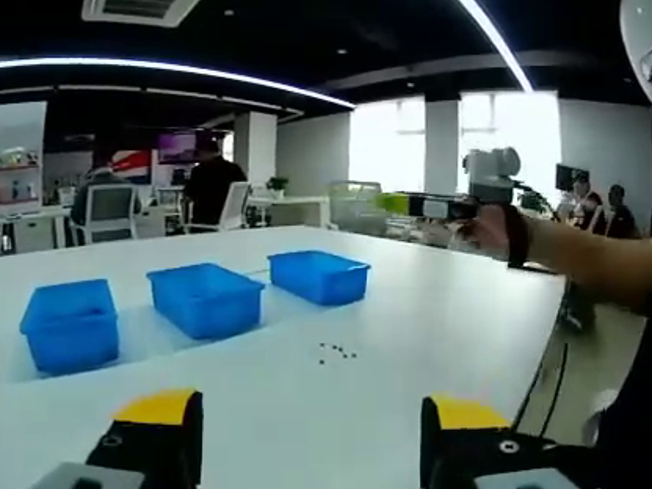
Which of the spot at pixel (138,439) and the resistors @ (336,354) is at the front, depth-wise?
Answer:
spot at pixel (138,439)
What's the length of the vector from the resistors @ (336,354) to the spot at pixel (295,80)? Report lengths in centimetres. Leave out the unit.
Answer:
446.4
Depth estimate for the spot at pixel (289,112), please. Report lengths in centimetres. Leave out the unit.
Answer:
474.7
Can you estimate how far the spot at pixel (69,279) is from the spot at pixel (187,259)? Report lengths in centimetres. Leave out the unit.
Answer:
31.3
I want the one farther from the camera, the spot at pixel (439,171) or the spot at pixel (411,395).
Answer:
spot at pixel (439,171)
